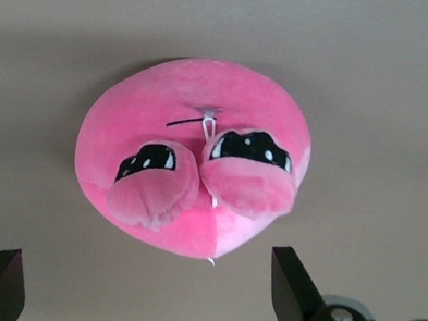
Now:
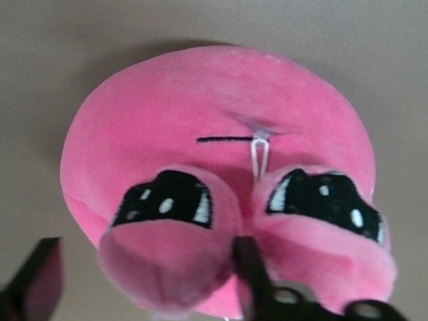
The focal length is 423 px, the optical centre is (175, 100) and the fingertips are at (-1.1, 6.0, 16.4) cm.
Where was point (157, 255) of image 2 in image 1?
[142, 189]
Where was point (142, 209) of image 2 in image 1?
[131, 168]
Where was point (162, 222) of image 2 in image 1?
[144, 171]
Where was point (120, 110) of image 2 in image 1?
[110, 111]
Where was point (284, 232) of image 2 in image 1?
[221, 168]
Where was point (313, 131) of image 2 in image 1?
[249, 109]
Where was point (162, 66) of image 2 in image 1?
[139, 79]
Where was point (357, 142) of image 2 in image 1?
[287, 114]
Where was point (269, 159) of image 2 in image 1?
[216, 130]
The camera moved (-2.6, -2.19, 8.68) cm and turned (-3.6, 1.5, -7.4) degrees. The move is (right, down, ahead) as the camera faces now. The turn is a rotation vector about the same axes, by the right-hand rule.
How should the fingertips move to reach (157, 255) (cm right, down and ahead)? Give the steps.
In image 1: (142, 189)
Lens distortion: small
Without the rotation = (142, 189) rotated by (3.6, -1.5, 7.4) degrees = (122, 156)
Disparity in y = 156 - 255 = -99 px
Pixels from centre = 156 - 100 = 56 px
Depth = (focal length * move down - pixels from centre * move ahead) / disparity = (423 * (-2.19) - 56 * 8.68) / (-99) = (-926.37 - 486.08) / (-99) = -1412.45 / (-99) = 14.3 cm
Right of the camera = (x - centre x) * depth / focal length = (157 - 175) * 14.3 / 423 = -0.6 cm
Down from the camera = (y - centre y) * depth / focal length = (255 - 100) * 14.3 / 423 = 5.2 cm
From the fingertips = (right, down, depth) - fingertips = (-0.6, 5.2, 14.3) - (-1.1, 6.0, 16.4) = (0.5, -0.8, -2.1) cm
Between the fingers? yes
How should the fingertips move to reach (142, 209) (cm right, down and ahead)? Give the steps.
In image 1: (131, 168)
Lens distortion: small
Without the rotation = (131, 168) rotated by (3.6, -1.5, 7.4) degrees = (114, 134)
Disparity in y = 134 - 209 = -75 px
Pixels from centre = 134 - 100 = 34 px
Depth = (focal length * move down - pixels from centre * move ahead) / disparity = (423 * (-2.19) - 34 * 8.68) / (-75) = (-926.37 - 295.12) / (-75) = -1221.49 / (-75) = 16.3 cm
Right of the camera = (x - centre x) * depth / focal length = (142 - 175) * 16.3 / 423 = -1.3 cm
Down from the camera = (y - centre y) * depth / focal length = (209 - 100) * 16.3 / 423 = 4.2 cm
From the fingertips = (right, down, depth) - fingertips = (-1.3, 4.2, 16.3) - (-1.1, 6.0, 16.4) = (-0.2, -1.8, -0.1) cm
Between the fingers? maybe
